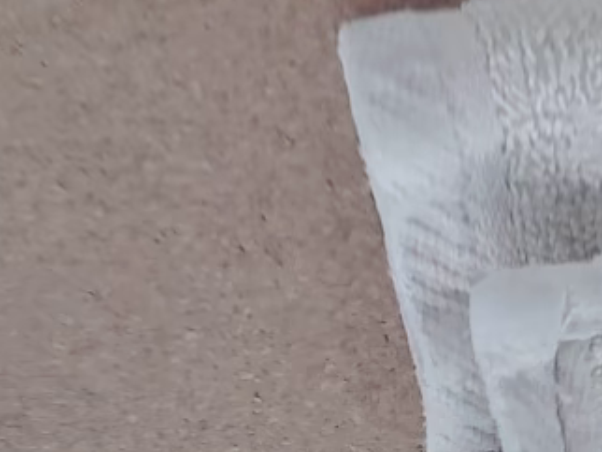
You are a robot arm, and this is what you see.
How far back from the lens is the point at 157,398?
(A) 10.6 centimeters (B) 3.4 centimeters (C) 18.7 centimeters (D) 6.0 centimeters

C

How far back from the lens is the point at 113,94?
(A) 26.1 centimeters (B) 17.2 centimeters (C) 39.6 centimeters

B

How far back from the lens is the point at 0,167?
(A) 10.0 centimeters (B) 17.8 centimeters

B

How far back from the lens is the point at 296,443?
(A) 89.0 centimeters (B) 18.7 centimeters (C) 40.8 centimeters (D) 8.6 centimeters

B

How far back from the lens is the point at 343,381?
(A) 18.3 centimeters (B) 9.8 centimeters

A

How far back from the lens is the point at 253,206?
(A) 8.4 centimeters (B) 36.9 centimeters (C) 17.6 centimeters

C

